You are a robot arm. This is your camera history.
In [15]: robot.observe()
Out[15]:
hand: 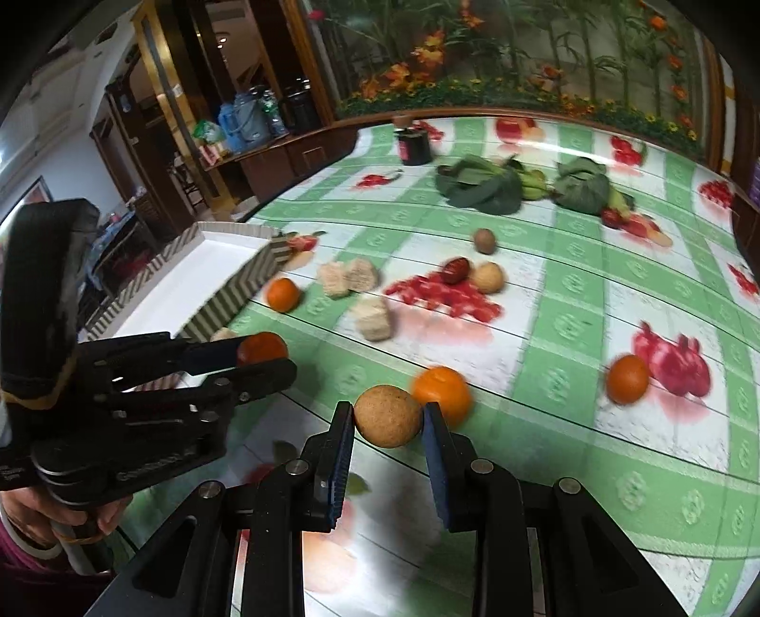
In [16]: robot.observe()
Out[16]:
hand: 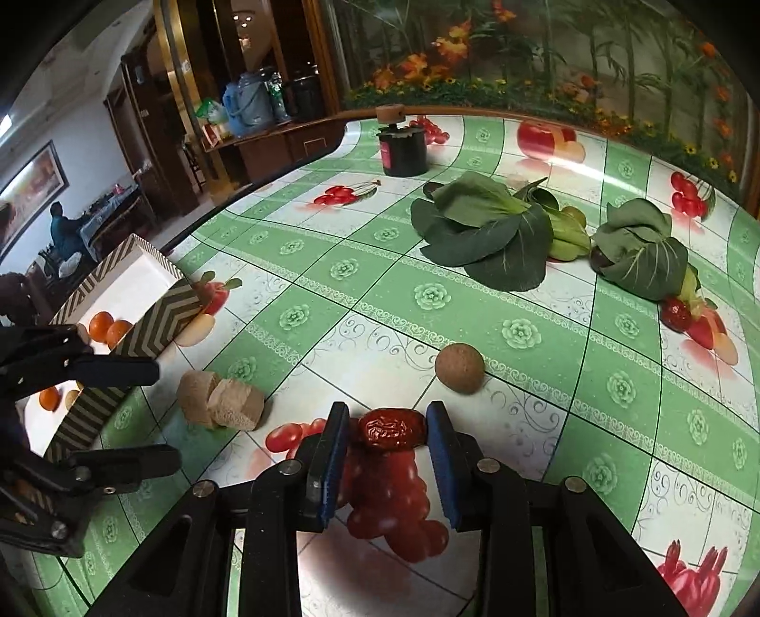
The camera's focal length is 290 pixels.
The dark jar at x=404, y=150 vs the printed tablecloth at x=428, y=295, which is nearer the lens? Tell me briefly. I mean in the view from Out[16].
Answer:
The printed tablecloth sits closer.
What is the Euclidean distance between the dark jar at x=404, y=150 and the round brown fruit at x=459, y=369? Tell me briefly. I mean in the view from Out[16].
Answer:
About 0.280 meters, straight-line.
